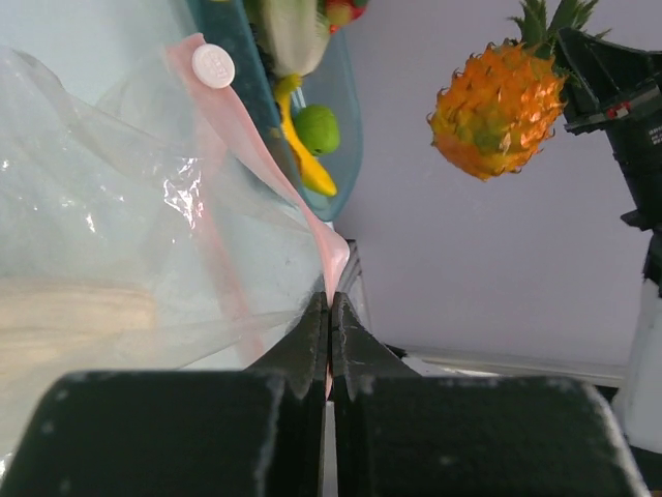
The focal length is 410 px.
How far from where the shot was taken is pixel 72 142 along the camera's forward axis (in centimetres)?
27.9

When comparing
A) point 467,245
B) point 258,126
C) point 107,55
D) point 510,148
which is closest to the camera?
point 107,55

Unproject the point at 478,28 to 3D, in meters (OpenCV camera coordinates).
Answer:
(0.204, -0.317, 0.570)

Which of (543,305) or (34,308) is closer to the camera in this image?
(34,308)

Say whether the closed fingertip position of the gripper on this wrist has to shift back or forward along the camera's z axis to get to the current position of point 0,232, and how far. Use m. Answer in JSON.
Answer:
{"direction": "forward", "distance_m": 0.090}

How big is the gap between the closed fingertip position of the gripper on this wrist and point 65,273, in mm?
217

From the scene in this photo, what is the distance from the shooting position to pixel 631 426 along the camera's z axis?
1.422 ft

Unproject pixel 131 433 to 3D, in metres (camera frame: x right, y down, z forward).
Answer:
(-0.016, 0.014, 0.031)

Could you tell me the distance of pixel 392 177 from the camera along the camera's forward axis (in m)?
0.734

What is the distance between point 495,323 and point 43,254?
31.23 inches

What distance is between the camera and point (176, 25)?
36.9 cm

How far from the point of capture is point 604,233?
0.669 meters

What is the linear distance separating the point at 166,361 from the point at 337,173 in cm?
35.7

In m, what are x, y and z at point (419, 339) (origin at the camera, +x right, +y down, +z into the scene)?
(0.195, 0.200, 0.930)

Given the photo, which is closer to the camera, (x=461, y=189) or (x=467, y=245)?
(x=461, y=189)

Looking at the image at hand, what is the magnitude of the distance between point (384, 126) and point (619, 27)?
0.340 meters

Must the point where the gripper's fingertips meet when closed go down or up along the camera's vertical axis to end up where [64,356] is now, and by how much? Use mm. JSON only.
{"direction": "down", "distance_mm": 51}

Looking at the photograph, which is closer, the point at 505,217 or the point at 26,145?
the point at 26,145

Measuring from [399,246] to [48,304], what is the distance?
0.640m

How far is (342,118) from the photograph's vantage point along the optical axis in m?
0.611

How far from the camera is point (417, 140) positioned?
0.683 meters

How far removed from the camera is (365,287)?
0.897 metres

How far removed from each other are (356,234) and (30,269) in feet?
2.046

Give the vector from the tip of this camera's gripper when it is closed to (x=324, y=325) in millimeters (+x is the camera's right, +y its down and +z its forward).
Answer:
(-1, 2, -40)

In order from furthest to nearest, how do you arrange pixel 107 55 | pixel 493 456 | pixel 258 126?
1. pixel 258 126
2. pixel 107 55
3. pixel 493 456

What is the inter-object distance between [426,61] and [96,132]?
49.2 cm

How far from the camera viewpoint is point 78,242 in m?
0.280
